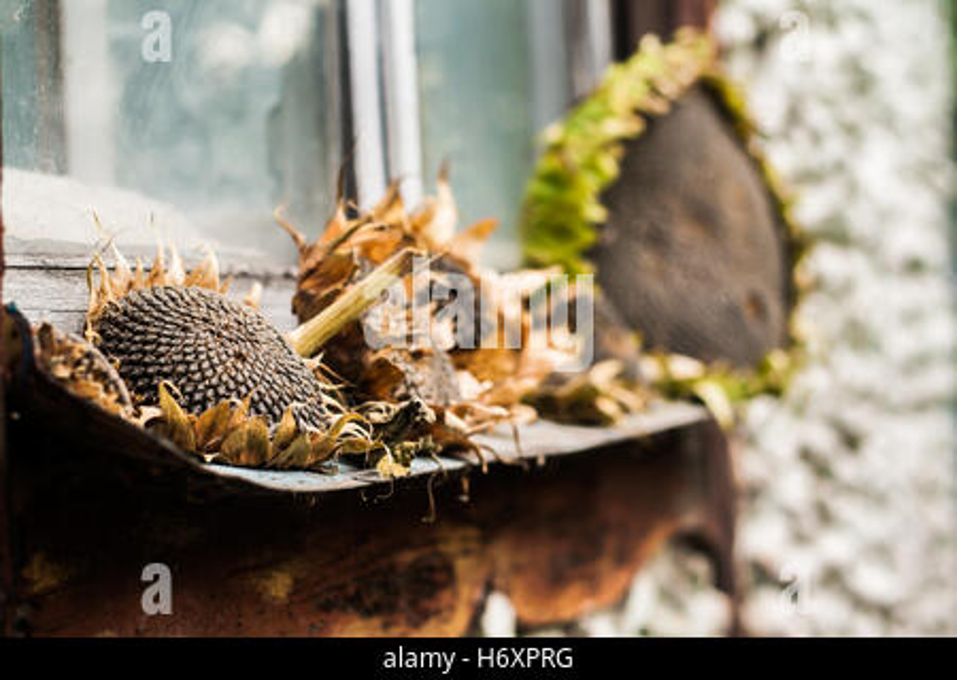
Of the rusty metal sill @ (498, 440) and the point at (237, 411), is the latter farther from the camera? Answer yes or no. no
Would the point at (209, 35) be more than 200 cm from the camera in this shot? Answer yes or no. no
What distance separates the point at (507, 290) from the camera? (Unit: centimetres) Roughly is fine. 103 cm
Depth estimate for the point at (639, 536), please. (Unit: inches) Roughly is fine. 52 in
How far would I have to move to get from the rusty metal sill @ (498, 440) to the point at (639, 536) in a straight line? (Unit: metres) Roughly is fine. 0.39 m
